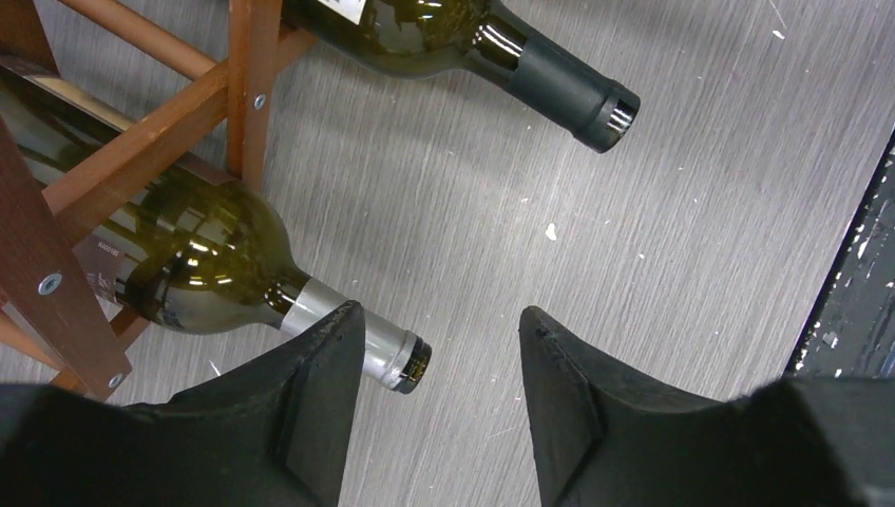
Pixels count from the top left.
Question: Robot, is the wine rack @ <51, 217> under 2 inches from your finger tips?
[a] No [b] Yes
Answer: a

Question: The wine bottle @ <185, 258> sits on which side of the fingers, left or right?
[a] left [b] right
Answer: a

Question: How far does the hand need to go straight ahead to be even with the wine bottle @ <185, 258>?
[a] 0.9 inches [b] 1.4 inches
Answer: b

